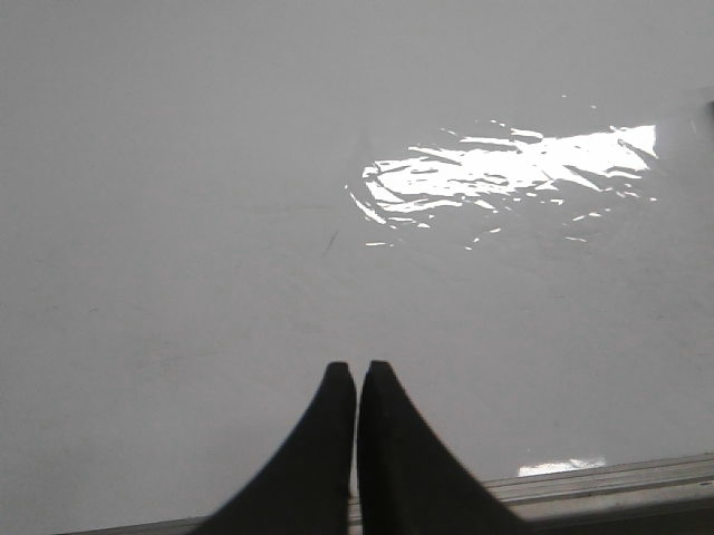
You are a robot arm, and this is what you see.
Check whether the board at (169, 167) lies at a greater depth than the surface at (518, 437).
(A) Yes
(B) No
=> A
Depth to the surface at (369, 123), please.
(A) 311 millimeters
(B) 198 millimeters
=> A
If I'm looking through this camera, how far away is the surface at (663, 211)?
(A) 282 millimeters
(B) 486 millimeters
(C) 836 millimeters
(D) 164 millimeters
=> A
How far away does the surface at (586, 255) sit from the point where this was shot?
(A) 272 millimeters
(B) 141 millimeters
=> A
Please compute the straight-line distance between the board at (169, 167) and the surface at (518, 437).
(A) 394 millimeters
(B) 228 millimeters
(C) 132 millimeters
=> B
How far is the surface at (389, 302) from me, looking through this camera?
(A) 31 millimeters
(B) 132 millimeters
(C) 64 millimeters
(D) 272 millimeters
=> D
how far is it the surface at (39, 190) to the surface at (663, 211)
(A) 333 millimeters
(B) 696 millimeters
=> A
